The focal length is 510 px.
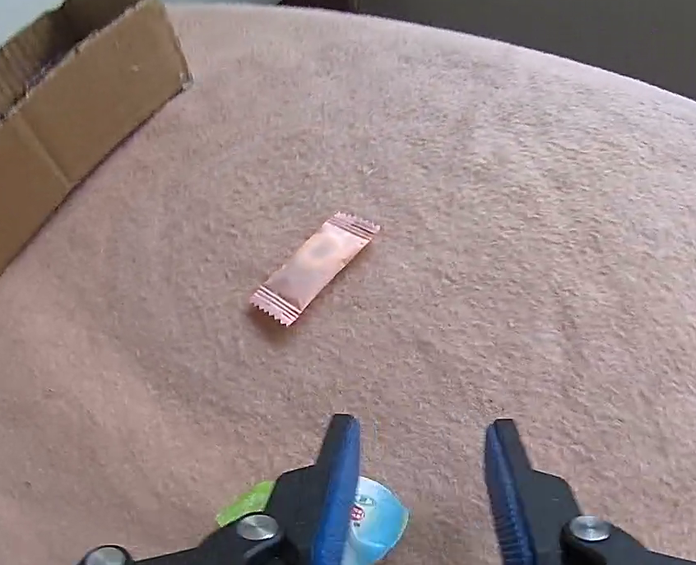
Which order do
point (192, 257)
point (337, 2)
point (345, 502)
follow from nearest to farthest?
1. point (345, 502)
2. point (192, 257)
3. point (337, 2)

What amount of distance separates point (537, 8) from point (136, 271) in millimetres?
659

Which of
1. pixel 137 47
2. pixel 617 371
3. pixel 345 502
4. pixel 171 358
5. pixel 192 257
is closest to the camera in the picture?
pixel 345 502

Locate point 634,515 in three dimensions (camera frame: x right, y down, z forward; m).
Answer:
(0.084, 0.070, 0.123)

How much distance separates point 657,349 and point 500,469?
98 millimetres

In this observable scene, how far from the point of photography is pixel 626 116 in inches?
8.40

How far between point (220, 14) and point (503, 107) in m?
0.254

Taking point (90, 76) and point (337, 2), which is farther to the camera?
point (337, 2)

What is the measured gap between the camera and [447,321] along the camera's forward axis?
0.174 m

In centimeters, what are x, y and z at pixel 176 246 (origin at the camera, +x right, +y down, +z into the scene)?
(-7.8, -1.7, 22.1)

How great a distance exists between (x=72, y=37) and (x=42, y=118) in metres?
0.185

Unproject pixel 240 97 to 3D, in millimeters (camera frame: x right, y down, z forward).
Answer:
(-64, -107, 276)

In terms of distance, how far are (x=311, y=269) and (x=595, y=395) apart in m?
0.114

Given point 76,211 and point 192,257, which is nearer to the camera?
point 192,257

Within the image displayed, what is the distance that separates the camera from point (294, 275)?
19.8 cm

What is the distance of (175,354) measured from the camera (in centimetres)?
18.8

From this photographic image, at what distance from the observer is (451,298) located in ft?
0.587

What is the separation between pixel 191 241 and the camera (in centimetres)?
22.0

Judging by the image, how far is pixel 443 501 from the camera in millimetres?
140

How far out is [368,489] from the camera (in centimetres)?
12.8

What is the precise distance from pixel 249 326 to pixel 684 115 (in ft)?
0.760

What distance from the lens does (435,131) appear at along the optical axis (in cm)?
22.8

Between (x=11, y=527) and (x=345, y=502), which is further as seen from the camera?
(x=11, y=527)
